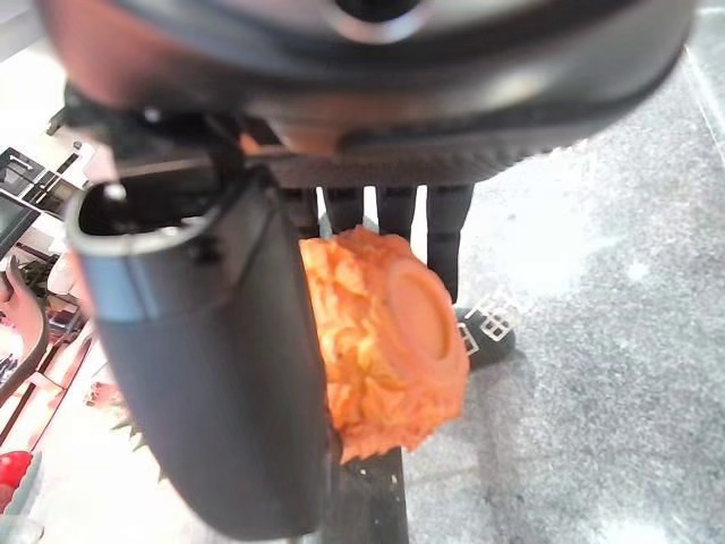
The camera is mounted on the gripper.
how far away is the point at 606,416 from the camera in this shot
Tell me briefly.
I'd estimate 5.5 inches.
Need the closer of the point at 700,482 and the point at 265,330 to the camera. Tell me briefly.
The point at 265,330, it seems.
Which one is less deep in the scene, the point at 111,247 or the point at 723,411? Tell me briefly.
Closer: the point at 111,247
i need the depth for the point at 619,413
Tell me briefly.
Estimated at 5.4 inches.
Distance of the point at 452,337 from the lens? Tell me briefly.
About 4.7 inches.
